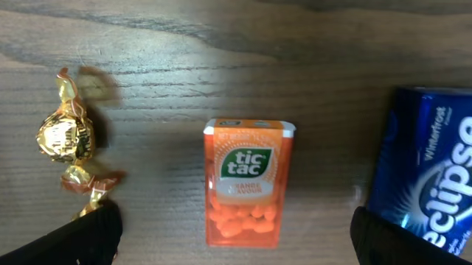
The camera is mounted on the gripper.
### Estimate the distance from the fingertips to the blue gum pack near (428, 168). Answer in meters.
approx. 0.081 m

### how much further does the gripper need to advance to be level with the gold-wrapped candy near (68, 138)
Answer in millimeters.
approx. 17 mm

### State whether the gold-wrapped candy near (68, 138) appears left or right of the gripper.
left

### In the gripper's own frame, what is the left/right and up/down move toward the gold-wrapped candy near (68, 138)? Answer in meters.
left by 0.073 m; up by 0.027 m

